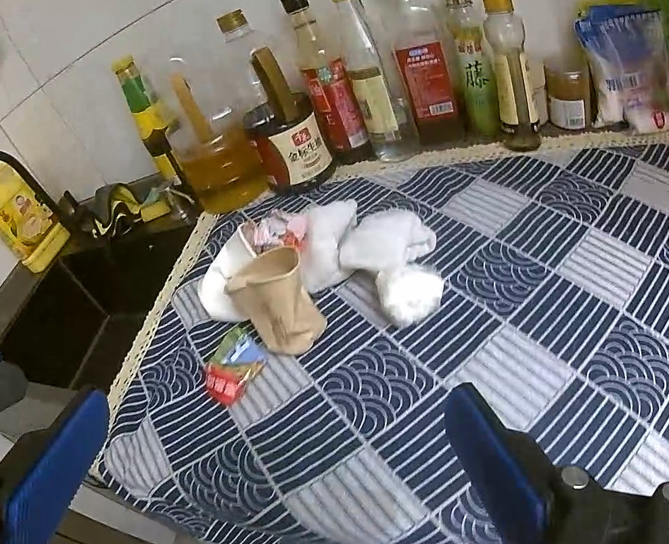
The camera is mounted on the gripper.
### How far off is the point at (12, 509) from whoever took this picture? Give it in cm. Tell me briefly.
The depth of the point at (12, 509) is 5.3 centimetres.

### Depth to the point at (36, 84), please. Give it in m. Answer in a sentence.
Along the camera's viewing axis, the point at (36, 84) is 0.591 metres out.

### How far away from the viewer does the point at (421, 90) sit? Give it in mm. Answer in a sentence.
From the lens, the point at (421, 90) is about 494 millimetres away.

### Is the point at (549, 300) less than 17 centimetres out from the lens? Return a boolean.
false

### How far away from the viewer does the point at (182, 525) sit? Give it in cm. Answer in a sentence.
Seen from the camera, the point at (182, 525) lies at a depth of 35.5 centimetres.

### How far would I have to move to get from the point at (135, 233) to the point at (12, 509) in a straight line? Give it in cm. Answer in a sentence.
The actual distance between the point at (135, 233) and the point at (12, 509) is close to 68.6 centimetres.

